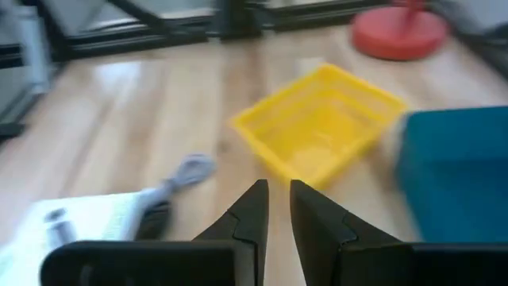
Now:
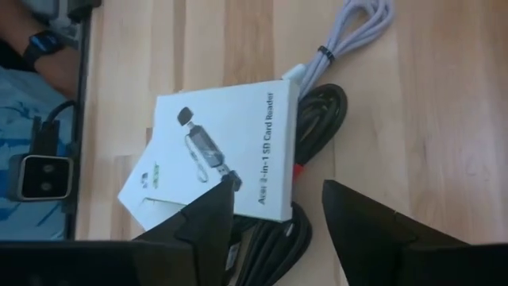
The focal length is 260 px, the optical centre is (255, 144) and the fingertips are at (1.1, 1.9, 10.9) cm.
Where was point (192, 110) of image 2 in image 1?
[66, 209]
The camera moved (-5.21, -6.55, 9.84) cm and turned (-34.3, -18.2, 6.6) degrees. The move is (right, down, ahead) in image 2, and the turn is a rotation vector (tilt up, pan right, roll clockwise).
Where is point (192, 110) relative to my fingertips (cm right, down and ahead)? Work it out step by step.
In image 1: (66, 209)
Lens distortion: small
Without the rotation = (66, 209) rotated by (34.3, 18.2, -6.6) degrees = (170, 64)
Parallax in y = 64 - 110 = -46 px
Pixels from centre = 64 - 144 = -80 px
Depth = (focal length * move down - pixels from centre * move ahead) / parallax = (260 * (-6.55) - (-80) * 9.84) / (-46) = (-1703 - (-787.2)) / (-46) = -915.8 / (-46) = 19.9 cm
Right of the camera = (x - centre x) * depth / focal length = (192 - 255) * 19.9 / 260 = -4.8 cm
Down from the camera = (y - centre y) * depth / focal length = (110 - 144) * 19.9 / 260 = -2.6 cm
From the fingertips = (right, down, depth) - fingertips = (-4.8, -2.6, 19.9) - (1.1, 1.9, 10.9) = (-5.9, -4.5, 9.0) cm
Between the fingers? no
